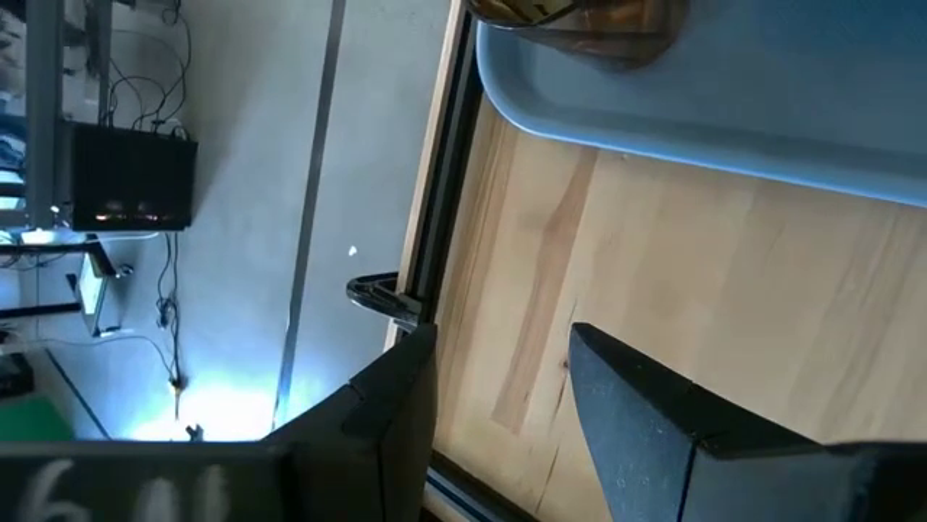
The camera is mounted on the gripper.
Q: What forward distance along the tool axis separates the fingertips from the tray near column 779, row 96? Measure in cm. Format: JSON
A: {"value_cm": 15}
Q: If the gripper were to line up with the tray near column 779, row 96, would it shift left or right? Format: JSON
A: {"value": "right"}
